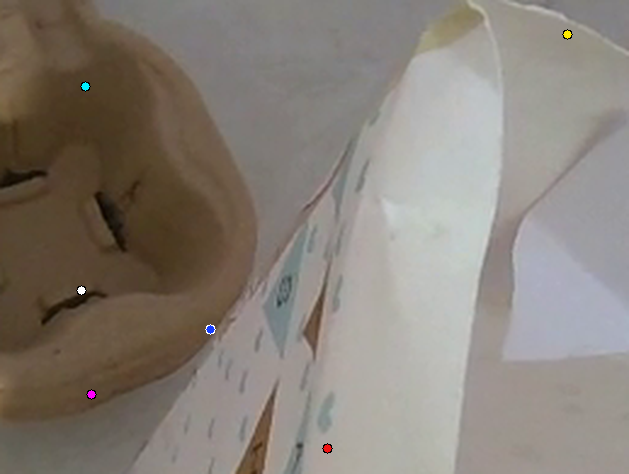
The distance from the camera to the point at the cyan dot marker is 29.7 cm.
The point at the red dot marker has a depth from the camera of 7.1 cm.
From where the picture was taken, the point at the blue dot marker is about 27.3 cm away.
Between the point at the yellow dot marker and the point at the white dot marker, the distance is 23.4 cm.
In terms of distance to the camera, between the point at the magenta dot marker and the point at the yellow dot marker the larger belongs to the point at the magenta dot marker.
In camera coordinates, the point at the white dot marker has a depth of 29.8 cm.
